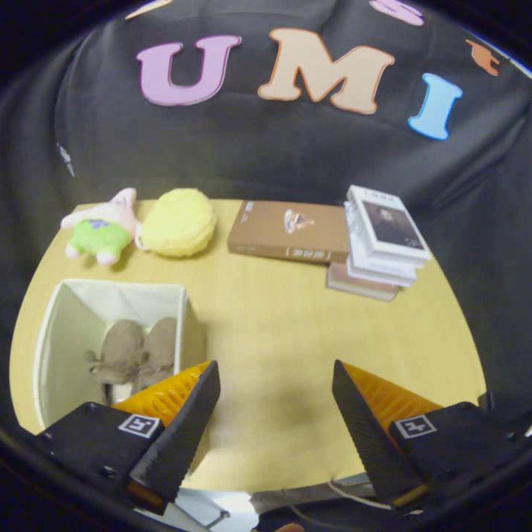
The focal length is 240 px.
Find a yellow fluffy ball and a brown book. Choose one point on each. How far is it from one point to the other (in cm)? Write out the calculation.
Yellow fluffy ball: pixel (179, 220), depth ≈ 44.5 cm
Brown book: pixel (281, 230), depth ≈ 53.6 cm
Offset in the image plane ≈ 20.5 cm
Depth offset = 53.6 - 44.5 = 9.1 cm
Straight-line distance = sqrt(offset in the image plane^2 + depth offset^2) = sqrt(20.5^2 + 9.1^2) = 22.4 cm
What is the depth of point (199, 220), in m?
0.463
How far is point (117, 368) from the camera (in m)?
0.265
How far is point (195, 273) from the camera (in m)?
0.484
